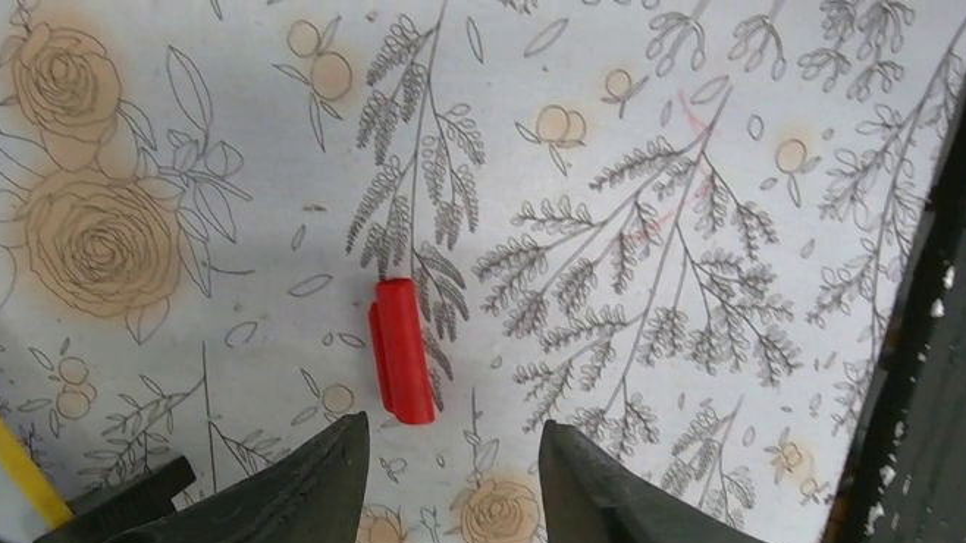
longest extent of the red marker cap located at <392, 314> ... 4 cm
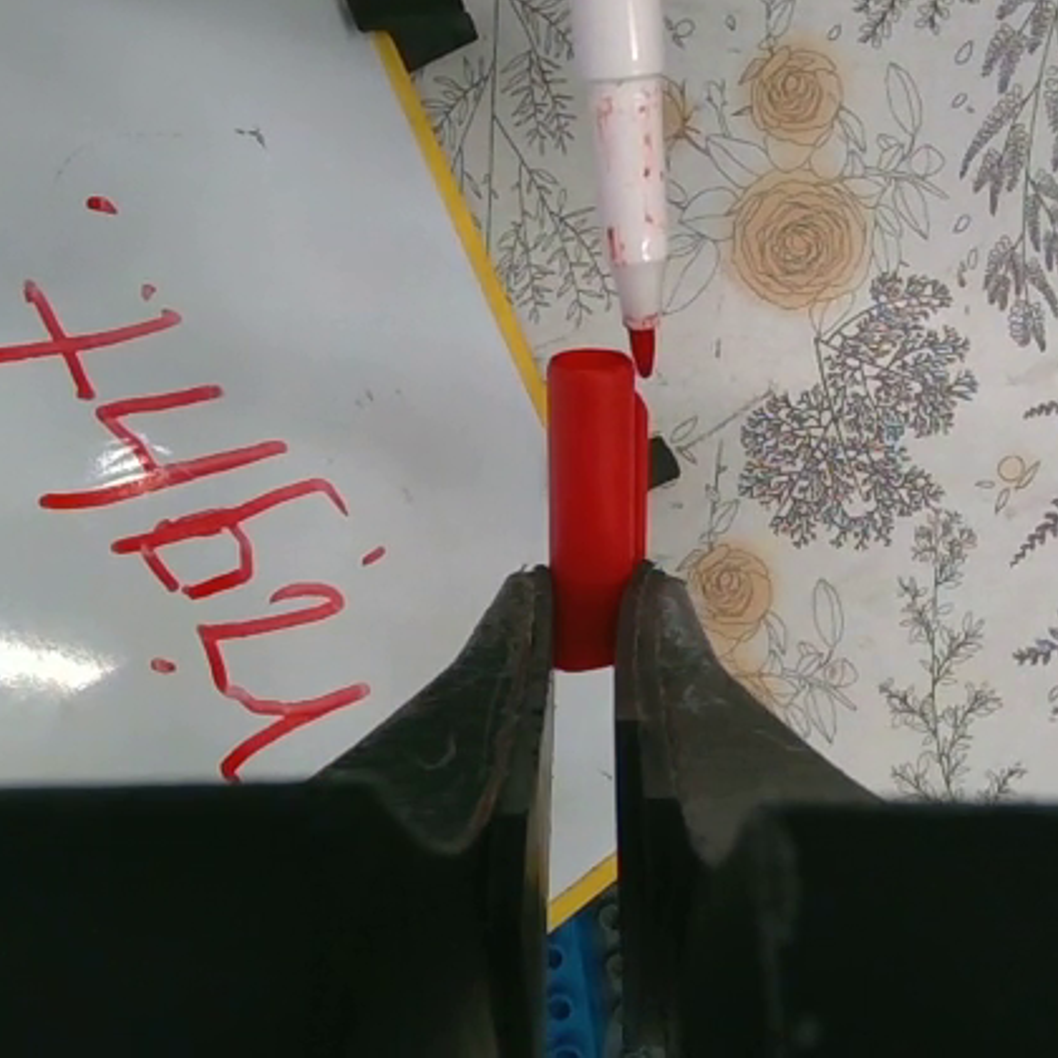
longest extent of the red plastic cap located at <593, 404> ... 4 cm
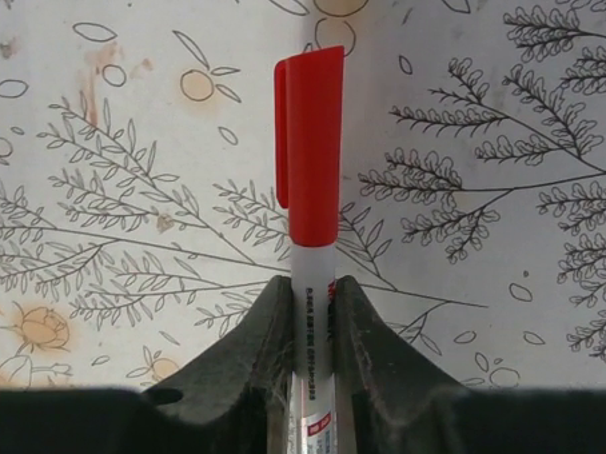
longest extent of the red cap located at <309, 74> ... 4 cm
